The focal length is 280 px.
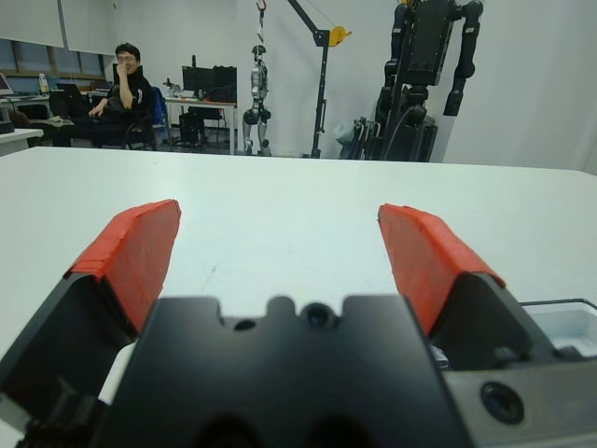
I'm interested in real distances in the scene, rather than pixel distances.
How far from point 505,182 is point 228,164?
56.6cm

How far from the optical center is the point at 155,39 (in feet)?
10.97

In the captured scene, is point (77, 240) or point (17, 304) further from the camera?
point (77, 240)

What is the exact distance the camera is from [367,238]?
1.001 ft

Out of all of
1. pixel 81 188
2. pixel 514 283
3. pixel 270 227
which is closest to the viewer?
pixel 514 283

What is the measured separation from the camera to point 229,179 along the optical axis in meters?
0.48

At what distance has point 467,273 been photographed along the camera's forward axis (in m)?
0.07

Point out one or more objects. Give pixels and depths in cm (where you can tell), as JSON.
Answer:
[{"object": "person", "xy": [122, 78]}, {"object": "box", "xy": [562, 322], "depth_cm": 17.4}]

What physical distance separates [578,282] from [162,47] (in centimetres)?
424.8

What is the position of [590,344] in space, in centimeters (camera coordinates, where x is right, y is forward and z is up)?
(20.2, 17.4, -7.1)

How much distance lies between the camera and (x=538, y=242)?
1.048 feet

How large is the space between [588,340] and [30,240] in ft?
1.49

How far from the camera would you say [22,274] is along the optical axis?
8.55 inches

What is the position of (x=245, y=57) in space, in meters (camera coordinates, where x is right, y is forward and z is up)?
(-0.353, 2.736, 1.740)

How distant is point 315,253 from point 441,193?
0.32 metres

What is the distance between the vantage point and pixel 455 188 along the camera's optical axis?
1.662ft

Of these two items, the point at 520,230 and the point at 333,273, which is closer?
the point at 333,273

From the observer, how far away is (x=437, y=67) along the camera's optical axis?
1460 mm
